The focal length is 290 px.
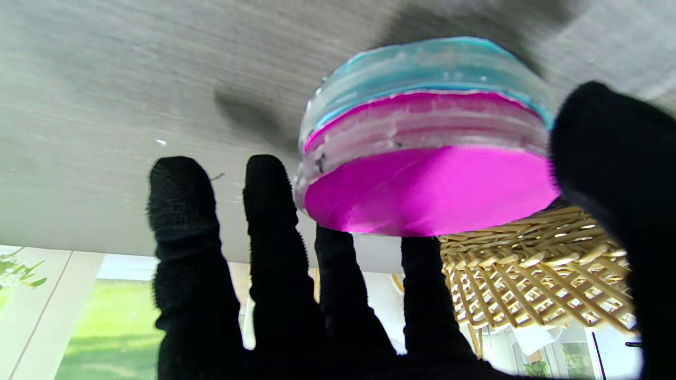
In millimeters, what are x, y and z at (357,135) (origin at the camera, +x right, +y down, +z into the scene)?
(3, -14, 74)

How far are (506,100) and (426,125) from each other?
0.078 feet

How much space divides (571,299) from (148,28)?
20.6 cm

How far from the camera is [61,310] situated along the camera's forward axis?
0.41 meters

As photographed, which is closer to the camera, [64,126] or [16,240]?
[64,126]

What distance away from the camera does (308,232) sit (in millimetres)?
288

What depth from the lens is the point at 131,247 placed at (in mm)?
401

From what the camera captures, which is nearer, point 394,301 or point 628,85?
point 628,85

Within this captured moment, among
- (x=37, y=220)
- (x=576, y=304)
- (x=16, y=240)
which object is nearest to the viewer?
(x=576, y=304)

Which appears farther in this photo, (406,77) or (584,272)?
(584,272)

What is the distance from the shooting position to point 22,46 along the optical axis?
0.266 ft

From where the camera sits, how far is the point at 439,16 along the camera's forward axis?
0.235ft

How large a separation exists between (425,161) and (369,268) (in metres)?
0.52

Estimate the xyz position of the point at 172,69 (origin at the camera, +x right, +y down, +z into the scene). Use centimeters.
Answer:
(-5.4, -3.7, 9.0)

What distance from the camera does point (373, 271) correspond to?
595 mm

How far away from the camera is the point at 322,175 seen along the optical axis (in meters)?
0.08

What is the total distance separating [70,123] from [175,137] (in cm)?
4.0

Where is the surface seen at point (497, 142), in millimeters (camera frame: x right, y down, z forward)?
(37, -11, 69)

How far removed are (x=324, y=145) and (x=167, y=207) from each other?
4.9cm

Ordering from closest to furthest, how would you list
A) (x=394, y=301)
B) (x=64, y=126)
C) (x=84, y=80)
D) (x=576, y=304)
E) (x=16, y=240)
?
(x=84, y=80) → (x=64, y=126) → (x=576, y=304) → (x=16, y=240) → (x=394, y=301)

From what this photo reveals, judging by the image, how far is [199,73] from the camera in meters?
0.09

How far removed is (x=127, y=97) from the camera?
10.2 cm

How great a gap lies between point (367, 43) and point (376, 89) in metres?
0.01
